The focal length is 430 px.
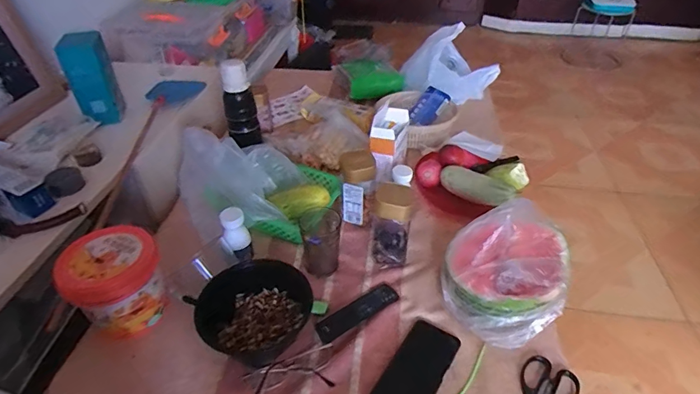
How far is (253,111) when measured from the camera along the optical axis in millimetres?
916

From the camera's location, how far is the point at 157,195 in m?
1.033

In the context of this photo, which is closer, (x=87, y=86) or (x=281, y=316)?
(x=281, y=316)

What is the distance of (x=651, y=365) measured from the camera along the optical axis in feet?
3.571

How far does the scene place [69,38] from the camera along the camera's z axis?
874 mm

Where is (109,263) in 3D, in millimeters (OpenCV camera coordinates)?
(-348, 97, 622)

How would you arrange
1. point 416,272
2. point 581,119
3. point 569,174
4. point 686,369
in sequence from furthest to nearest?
point 581,119
point 569,174
point 686,369
point 416,272

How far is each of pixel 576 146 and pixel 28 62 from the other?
6.459ft

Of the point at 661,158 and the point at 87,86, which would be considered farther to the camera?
the point at 661,158

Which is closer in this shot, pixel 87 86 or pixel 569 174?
pixel 87 86

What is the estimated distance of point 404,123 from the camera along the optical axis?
0.912m

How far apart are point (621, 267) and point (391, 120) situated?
39.16 inches

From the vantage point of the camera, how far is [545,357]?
0.643 m

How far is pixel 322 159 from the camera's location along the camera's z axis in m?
1.012

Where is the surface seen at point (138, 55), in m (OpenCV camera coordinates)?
(-0.619, -0.414, 1.256)

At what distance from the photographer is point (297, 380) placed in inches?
23.84

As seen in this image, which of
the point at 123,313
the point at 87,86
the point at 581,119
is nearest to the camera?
the point at 123,313

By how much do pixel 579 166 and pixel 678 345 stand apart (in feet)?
2.689

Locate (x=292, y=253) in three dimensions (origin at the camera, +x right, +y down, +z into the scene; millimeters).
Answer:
(-109, 107, 810)

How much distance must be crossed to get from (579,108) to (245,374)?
83.56 inches

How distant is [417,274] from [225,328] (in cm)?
33.4

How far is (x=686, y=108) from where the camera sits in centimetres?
216.8

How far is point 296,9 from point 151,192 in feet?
3.925
